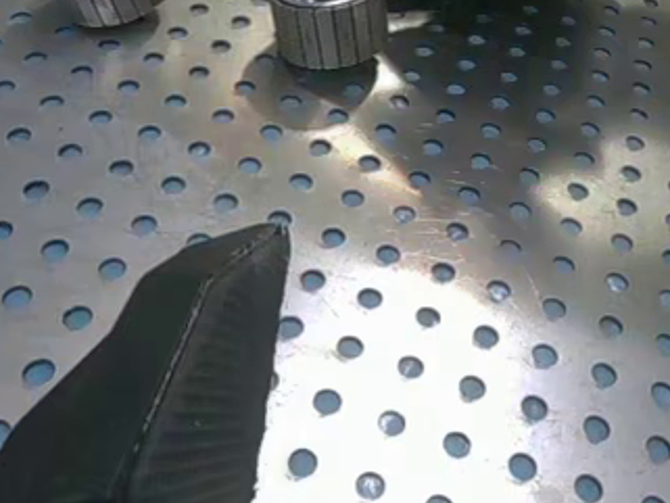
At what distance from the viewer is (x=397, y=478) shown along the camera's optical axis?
0.173 m

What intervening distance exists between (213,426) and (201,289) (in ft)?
0.041

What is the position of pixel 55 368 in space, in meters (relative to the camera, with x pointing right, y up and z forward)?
(-0.058, -0.024, 0.183)

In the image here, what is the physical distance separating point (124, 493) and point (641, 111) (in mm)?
229

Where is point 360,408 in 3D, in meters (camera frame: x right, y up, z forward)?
(0.006, -0.034, 0.182)

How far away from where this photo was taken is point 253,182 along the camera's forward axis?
0.221 meters

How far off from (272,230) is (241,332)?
0.053 feet

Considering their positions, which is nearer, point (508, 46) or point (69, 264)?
point (69, 264)

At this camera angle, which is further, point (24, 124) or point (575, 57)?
point (575, 57)

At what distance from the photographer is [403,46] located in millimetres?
264

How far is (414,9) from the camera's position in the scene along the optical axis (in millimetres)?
273

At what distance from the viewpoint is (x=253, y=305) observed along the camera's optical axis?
0.090 meters

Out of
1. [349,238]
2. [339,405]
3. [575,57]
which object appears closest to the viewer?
[339,405]

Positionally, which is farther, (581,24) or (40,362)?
(581,24)

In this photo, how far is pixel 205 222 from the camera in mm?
211

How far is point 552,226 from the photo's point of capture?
0.715ft

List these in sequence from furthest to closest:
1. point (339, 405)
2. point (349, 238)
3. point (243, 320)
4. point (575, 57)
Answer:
point (575, 57) → point (349, 238) → point (339, 405) → point (243, 320)

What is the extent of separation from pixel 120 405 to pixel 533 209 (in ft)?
0.562

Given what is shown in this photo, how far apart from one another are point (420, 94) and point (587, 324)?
92 millimetres

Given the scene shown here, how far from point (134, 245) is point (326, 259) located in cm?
4.6

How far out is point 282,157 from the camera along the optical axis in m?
0.228

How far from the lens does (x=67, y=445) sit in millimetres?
66

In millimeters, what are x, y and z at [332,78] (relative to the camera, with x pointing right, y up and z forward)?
(0, 54, 252)
